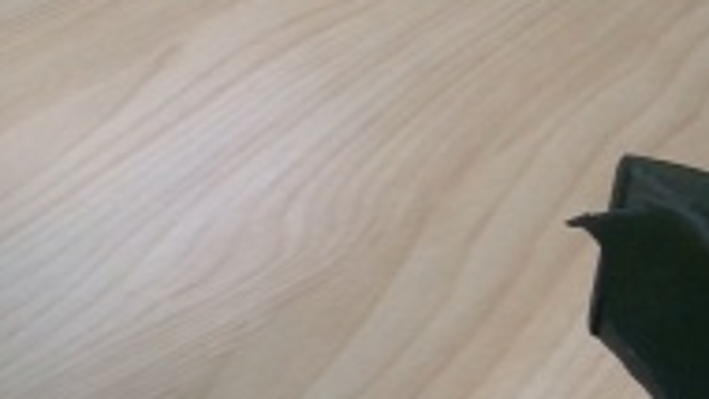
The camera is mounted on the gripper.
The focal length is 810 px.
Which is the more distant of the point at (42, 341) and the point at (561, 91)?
the point at (561, 91)
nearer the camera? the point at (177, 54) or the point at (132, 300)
the point at (132, 300)
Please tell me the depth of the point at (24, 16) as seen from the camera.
about 10.4 in
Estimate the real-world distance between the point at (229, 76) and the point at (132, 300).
about 3.5 in
